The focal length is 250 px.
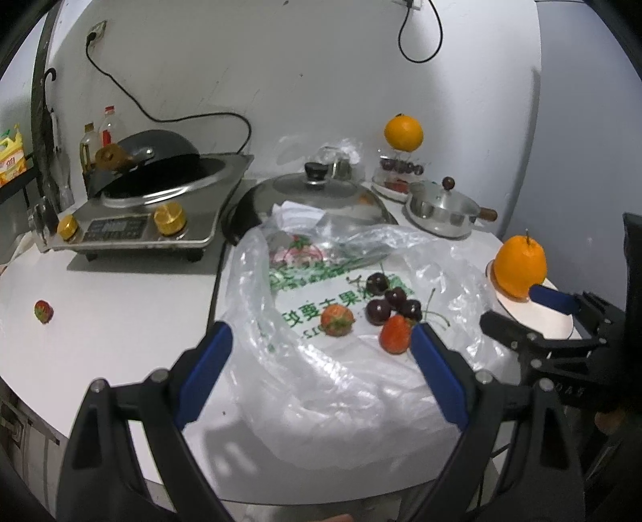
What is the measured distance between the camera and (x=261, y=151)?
63.6cm

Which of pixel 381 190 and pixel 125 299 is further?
pixel 381 190

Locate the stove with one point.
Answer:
(153, 217)

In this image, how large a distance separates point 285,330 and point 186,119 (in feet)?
2.204

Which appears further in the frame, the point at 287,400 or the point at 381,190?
the point at 381,190

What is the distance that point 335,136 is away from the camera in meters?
0.630

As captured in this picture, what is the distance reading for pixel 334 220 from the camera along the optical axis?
319 mm

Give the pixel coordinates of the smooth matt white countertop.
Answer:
(120, 313)

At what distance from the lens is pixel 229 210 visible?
46.5cm

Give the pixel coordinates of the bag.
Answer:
(341, 361)

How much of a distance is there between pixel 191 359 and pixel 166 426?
0.034 meters

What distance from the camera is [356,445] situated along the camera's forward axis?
0.495 ft

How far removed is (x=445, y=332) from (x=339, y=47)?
697 millimetres

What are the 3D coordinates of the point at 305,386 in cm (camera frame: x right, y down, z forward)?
(-1.2, 10.5, 18.5)

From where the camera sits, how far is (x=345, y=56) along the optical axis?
0.494 meters

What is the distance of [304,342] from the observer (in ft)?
0.654

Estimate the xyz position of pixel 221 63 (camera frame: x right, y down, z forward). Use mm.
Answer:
(-268, -531, 470)

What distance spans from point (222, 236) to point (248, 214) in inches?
2.30

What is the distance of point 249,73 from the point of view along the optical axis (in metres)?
0.502

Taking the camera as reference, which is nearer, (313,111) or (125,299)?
(125,299)
